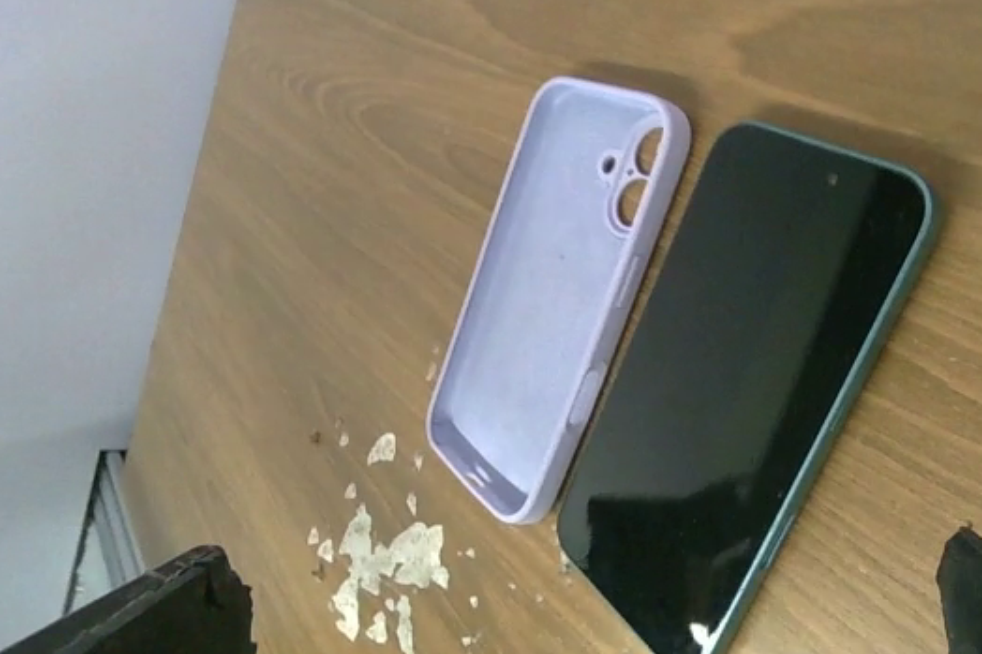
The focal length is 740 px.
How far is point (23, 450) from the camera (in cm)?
68.3
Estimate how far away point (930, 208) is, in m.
0.165
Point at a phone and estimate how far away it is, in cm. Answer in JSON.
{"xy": [799, 250], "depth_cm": 18.8}
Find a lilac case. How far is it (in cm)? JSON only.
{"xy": [561, 265], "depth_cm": 26.1}
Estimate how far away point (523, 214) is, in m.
0.278
